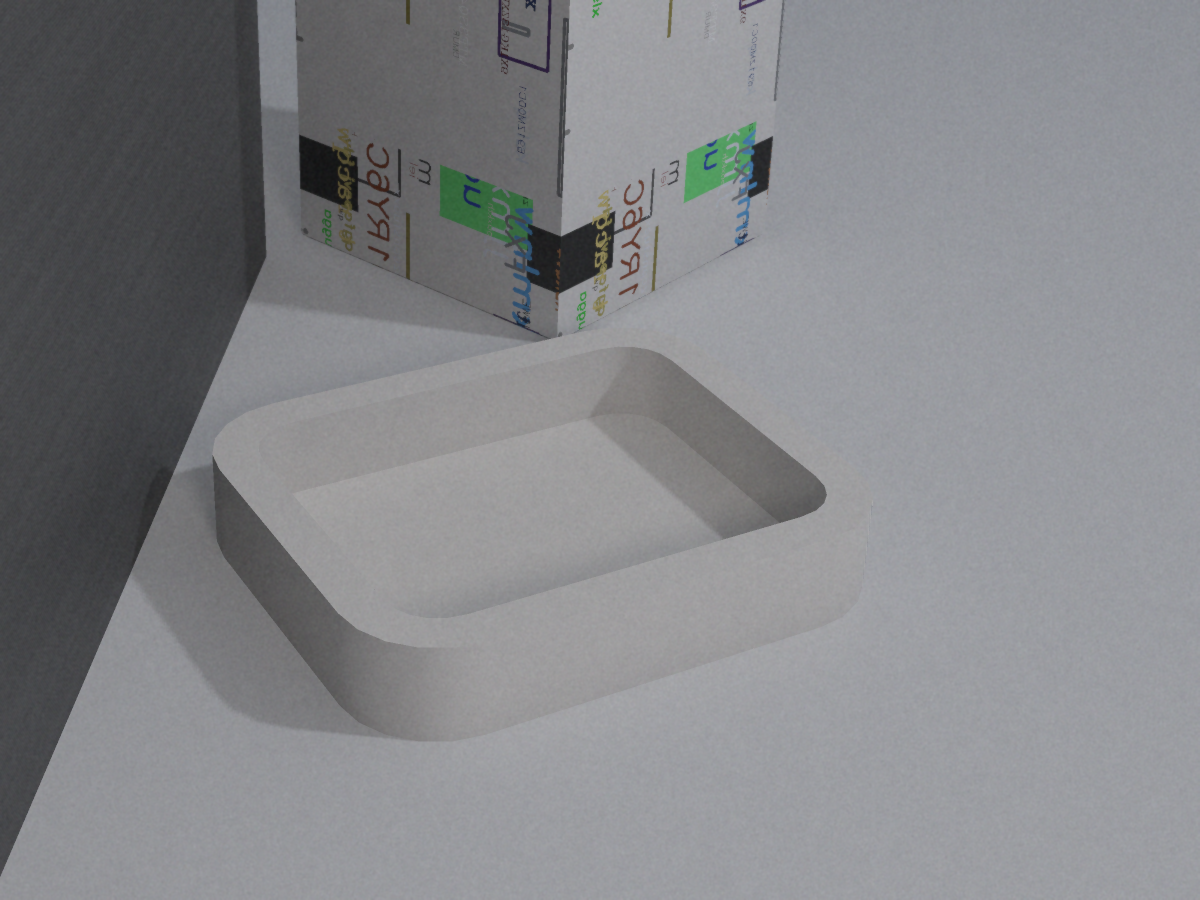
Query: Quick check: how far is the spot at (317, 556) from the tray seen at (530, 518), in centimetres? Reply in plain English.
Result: approx 4.8cm
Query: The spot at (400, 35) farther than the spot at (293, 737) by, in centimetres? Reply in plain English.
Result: Looks like 10.3cm.
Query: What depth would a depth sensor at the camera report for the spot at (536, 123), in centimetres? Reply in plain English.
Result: 40.9cm or so.
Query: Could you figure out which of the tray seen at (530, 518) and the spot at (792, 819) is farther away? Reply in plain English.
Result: The tray seen at (530, 518) sits farther back.
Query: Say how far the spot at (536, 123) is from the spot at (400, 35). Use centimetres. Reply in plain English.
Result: Around 3.5cm, point to point.
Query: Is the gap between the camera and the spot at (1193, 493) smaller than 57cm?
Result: yes
